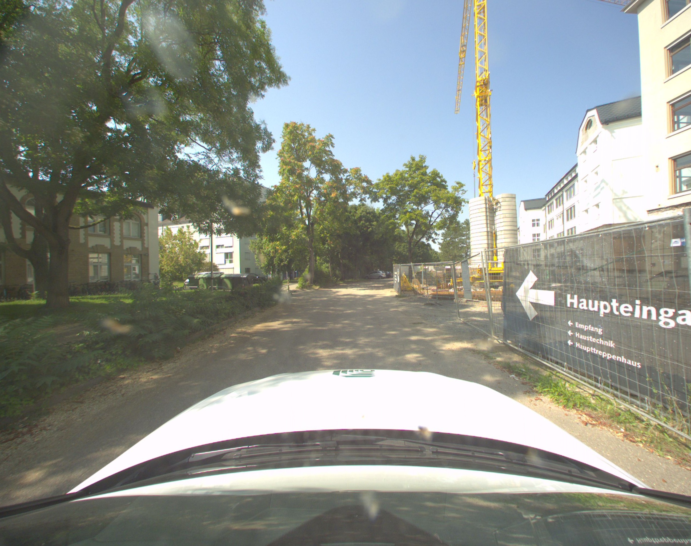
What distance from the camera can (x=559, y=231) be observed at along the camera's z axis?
183 feet

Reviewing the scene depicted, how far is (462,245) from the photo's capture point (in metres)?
77.3

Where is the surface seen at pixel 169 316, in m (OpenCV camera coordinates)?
(-3.32, 0.81, 4.75)

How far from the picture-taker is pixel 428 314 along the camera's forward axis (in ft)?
32.3

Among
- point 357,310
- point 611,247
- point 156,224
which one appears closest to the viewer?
point 611,247

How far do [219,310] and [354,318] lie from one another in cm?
412

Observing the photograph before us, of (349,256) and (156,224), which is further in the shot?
(349,256)

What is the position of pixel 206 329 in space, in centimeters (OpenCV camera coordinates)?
(-347, 139, 623)

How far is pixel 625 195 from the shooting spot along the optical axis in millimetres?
27934

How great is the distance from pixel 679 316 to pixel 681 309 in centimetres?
44

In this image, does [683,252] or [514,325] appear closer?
[683,252]

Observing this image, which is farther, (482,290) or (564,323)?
(482,290)

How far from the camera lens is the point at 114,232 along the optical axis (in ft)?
67.7

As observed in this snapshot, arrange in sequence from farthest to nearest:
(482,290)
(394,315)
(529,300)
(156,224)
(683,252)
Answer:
(156,224) → (394,315) → (482,290) → (529,300) → (683,252)

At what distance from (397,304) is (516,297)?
7.73m

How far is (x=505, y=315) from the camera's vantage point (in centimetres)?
489

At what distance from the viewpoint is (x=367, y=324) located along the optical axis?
7954mm

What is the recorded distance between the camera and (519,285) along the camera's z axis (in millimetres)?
4558

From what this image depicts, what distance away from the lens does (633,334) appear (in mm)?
2634

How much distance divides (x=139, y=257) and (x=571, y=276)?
28393 mm

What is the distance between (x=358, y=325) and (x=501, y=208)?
1566 centimetres

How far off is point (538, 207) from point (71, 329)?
85300 mm

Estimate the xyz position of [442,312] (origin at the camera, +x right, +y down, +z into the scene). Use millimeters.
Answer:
(3687, 1615, 10356)
